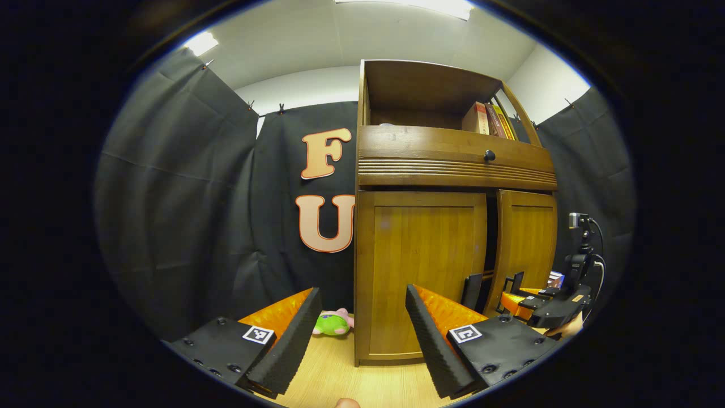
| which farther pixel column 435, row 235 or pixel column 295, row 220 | pixel column 295, row 220 |
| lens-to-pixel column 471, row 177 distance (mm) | 314 |
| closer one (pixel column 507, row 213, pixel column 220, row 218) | pixel column 507, row 213 |
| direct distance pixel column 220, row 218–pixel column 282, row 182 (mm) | 410 |
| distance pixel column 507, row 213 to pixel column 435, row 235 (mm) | 172 |
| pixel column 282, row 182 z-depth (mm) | 927 |
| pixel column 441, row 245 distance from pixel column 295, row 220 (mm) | 769 |
